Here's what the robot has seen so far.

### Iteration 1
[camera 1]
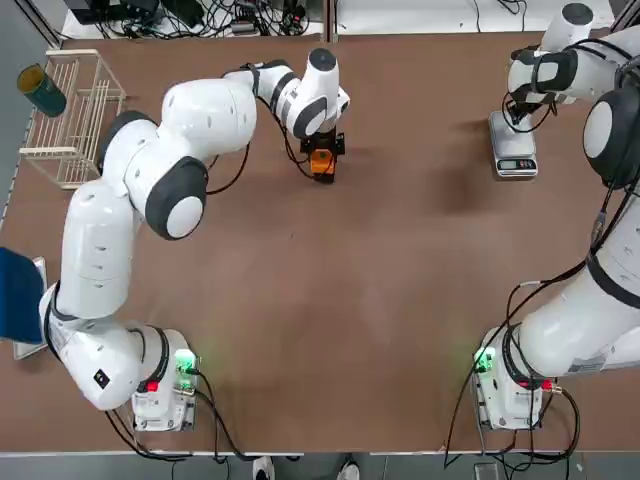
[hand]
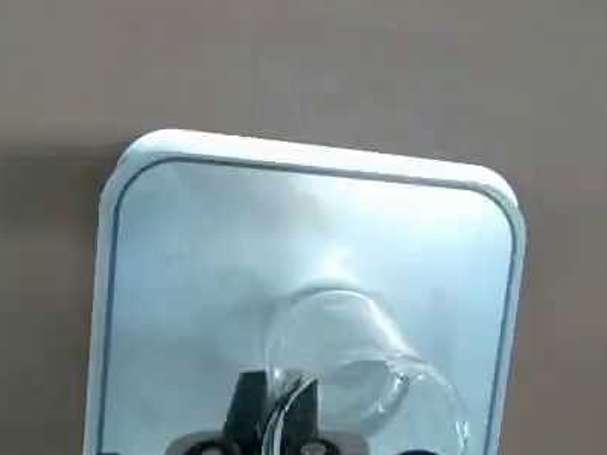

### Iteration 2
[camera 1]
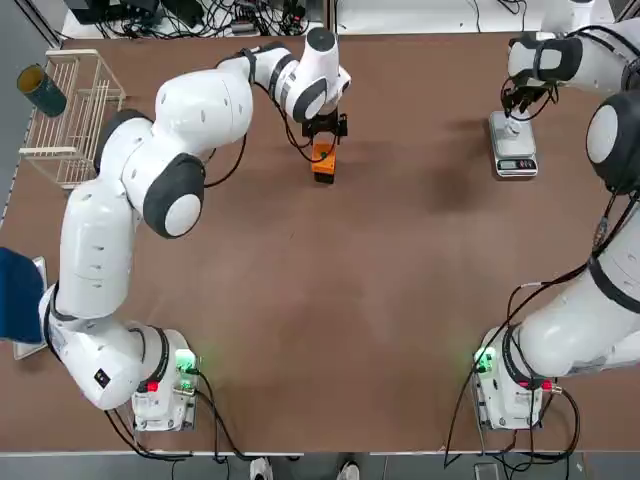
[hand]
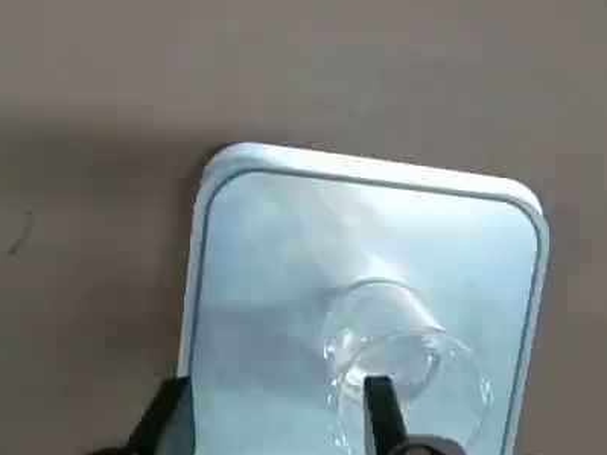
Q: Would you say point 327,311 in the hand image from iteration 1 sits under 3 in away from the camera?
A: No
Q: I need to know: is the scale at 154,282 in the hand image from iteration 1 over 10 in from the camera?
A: No
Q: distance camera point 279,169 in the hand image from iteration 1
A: 7.5 in
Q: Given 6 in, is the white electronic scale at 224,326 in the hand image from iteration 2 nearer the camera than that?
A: No
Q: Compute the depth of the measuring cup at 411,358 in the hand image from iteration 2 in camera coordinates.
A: 8.3 in
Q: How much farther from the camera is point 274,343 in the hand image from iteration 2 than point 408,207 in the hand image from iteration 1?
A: 1.6 in
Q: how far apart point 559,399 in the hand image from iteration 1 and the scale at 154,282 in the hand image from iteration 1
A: 6.8 in
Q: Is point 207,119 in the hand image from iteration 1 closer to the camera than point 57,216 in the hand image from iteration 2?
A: Yes
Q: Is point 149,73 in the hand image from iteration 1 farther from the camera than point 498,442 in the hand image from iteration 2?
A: No
